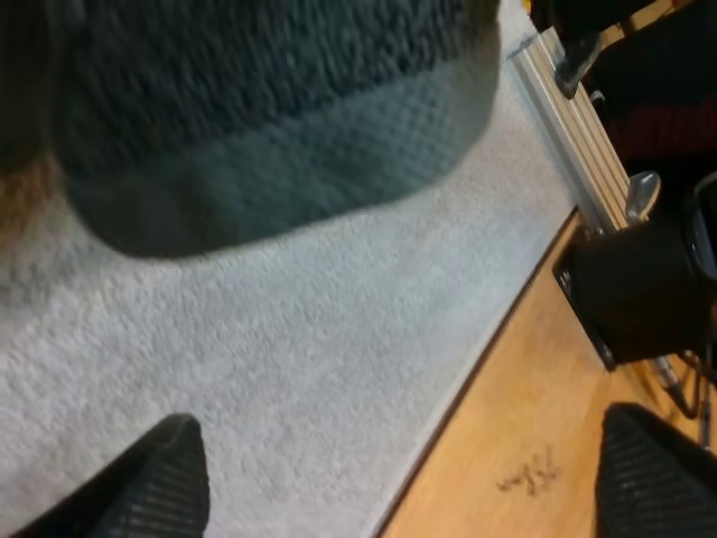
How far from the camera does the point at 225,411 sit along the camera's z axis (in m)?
0.251

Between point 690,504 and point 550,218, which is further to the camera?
point 550,218

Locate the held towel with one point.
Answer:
[279,111]

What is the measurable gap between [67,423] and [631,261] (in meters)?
0.367

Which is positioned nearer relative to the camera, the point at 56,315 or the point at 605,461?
the point at 605,461

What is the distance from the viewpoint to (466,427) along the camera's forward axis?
1.165ft

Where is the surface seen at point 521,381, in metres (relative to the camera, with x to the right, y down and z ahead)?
(0.089, 0.060, 0.408)

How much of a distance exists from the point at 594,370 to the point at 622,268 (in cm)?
7.5

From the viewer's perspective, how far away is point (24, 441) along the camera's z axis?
19.9cm

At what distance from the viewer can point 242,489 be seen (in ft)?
0.812

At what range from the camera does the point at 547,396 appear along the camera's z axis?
0.425 metres

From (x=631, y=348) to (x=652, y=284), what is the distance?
0.062 m

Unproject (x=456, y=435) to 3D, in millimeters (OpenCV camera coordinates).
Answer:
(42, 78, 347)

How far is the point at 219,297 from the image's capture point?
0.863ft

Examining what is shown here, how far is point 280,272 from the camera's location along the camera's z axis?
29.0cm

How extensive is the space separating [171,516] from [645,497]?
6.0 centimetres

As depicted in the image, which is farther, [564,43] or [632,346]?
[564,43]

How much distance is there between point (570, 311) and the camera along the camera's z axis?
0.481 metres

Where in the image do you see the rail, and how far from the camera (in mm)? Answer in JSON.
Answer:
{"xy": [570, 123], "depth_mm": 532}
